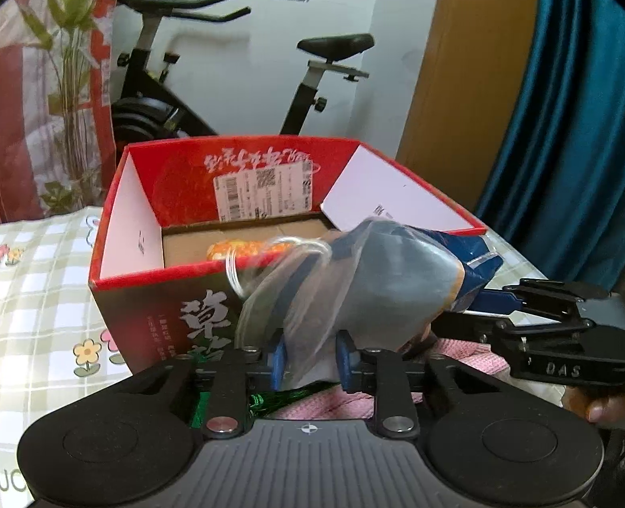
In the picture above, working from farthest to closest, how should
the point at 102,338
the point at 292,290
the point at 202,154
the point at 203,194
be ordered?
the point at 203,194 > the point at 202,154 > the point at 102,338 > the point at 292,290

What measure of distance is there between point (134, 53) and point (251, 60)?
0.48 m

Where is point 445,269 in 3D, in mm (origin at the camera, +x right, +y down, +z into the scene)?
(62, 7, 131)

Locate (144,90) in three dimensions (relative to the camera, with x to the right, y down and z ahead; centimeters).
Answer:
(-55.3, -54.9, 76.8)

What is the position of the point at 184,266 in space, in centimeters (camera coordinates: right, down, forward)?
(-6.3, 0.6, 13.8)

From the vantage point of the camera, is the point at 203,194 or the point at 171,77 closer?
the point at 203,194

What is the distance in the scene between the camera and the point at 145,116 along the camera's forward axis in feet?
2.65

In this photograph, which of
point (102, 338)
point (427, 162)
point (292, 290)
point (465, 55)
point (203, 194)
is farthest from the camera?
point (427, 162)

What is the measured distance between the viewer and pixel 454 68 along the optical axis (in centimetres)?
58.1

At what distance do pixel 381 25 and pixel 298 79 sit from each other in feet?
1.36

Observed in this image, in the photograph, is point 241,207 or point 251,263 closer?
point 251,263

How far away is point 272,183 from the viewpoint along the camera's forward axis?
375 millimetres

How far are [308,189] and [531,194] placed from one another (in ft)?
2.37

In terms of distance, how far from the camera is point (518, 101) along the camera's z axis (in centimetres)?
61.9

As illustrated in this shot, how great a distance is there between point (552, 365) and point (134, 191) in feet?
1.19

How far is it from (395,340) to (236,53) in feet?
4.07

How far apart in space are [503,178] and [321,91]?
80.5 cm

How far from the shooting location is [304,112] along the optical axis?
3.018 feet

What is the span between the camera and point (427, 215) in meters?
0.30

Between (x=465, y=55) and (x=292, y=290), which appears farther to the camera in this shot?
(x=465, y=55)

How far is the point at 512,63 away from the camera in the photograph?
0.56 metres

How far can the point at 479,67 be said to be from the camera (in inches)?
22.61

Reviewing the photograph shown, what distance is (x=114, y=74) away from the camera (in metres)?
0.72
